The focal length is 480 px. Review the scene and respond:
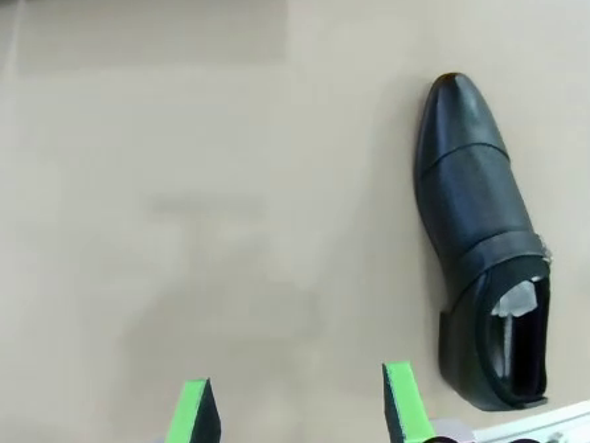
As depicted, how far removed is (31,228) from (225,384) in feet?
0.637

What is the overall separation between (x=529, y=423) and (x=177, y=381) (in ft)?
1.653

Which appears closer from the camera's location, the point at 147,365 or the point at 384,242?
the point at 147,365

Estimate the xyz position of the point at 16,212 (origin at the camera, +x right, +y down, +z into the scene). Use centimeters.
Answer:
(-21.2, -1.1, 32.5)

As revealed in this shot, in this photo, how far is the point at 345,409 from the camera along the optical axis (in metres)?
0.380

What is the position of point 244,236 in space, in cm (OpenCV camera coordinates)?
(-3.9, 1.1, 36.3)

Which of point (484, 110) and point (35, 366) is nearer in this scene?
point (35, 366)

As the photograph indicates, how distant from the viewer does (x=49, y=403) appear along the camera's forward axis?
32.8 centimetres

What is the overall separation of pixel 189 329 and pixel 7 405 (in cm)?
16.9

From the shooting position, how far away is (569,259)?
1.413 ft

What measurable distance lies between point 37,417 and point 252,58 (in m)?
0.334

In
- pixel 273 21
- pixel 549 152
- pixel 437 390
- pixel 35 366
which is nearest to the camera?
pixel 35 366

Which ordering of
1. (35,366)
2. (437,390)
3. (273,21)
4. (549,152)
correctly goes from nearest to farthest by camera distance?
(35,366) → (273,21) → (437,390) → (549,152)

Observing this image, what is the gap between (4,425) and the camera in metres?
0.318

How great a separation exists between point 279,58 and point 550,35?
293 mm

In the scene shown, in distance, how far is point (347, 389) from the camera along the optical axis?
0.380 meters

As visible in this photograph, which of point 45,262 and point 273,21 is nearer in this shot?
point 45,262

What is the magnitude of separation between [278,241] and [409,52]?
199mm

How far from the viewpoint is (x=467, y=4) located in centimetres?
40.8

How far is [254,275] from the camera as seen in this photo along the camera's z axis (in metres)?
0.364

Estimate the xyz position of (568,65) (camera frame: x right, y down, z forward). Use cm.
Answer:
(28.6, -17.0, 43.4)

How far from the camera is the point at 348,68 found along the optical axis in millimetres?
382

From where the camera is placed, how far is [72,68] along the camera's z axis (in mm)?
335
